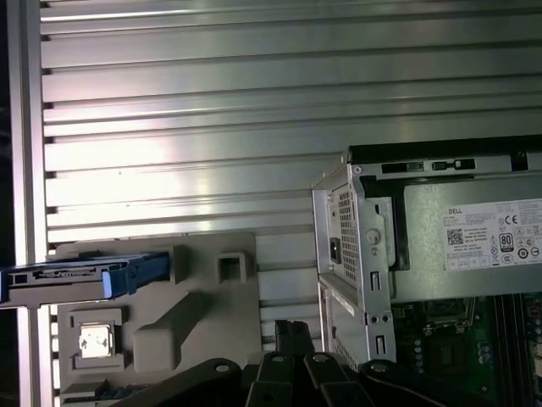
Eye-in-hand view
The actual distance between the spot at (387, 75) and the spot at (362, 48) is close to 4.3 centimetres.
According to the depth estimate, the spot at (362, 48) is 38.7 centimetres from the camera.
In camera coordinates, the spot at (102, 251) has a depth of 36.4 centimetres.
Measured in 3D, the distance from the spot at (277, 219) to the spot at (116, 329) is 20.9 centimetres.
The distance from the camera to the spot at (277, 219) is 37.5 centimetres.
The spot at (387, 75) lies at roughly 38.6 centimetres from the camera.
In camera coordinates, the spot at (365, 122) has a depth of 38.3 centimetres.
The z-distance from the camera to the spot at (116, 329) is 35.5 centimetres.
